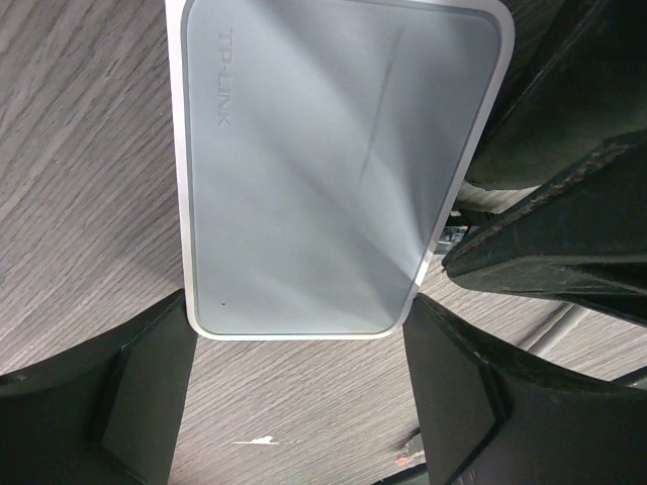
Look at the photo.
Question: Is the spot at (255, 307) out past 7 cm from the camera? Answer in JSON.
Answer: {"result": true}

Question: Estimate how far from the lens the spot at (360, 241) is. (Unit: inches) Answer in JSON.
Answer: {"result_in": 4.6}

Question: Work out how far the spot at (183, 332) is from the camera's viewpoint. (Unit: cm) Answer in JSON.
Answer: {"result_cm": 12.8}

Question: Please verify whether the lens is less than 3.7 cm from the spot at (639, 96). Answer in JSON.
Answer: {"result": false}

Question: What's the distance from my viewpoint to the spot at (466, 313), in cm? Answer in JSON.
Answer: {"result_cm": 18.2}

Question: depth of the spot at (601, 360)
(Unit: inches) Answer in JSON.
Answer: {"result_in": 8.7}

